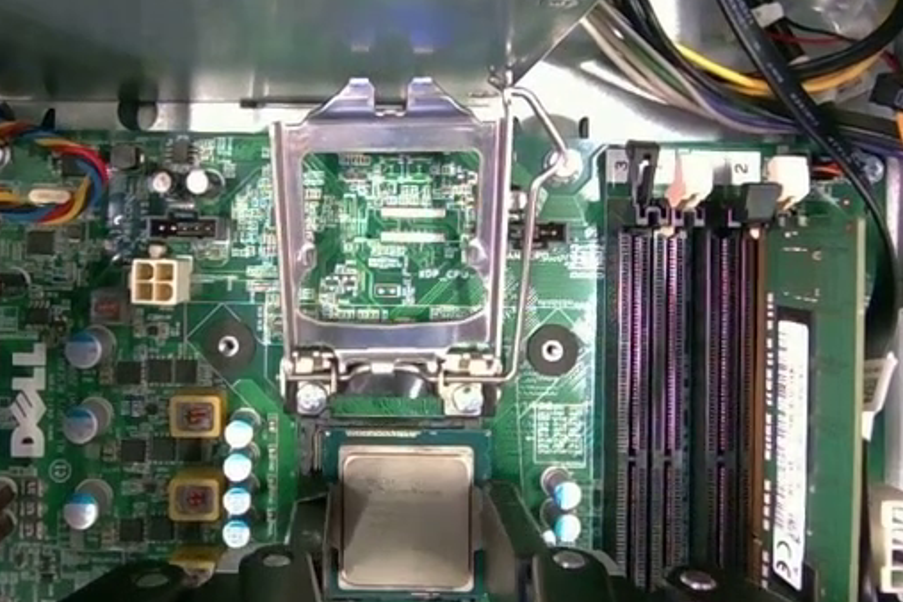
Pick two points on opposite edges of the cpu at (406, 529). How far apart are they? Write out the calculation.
Physical size ≈ 3.2 cm
Endpoints: (406, 449), (406, 590)
Apparent size = 590 − 449 = 141 px
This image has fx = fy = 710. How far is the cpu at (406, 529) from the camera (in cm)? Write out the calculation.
Distance from the camera = focal length × physical size ÷ apparent size = 710 × 3.2 ÷ 141 = 16.1 cm
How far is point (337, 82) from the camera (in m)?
0.15
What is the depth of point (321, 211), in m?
0.17
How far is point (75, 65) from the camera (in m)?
0.14
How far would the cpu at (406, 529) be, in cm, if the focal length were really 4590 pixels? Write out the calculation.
Distance from the camera = focal length × physical size ÷ apparent size = 4590 × 3.2 ÷ 141 = 104.2 cm
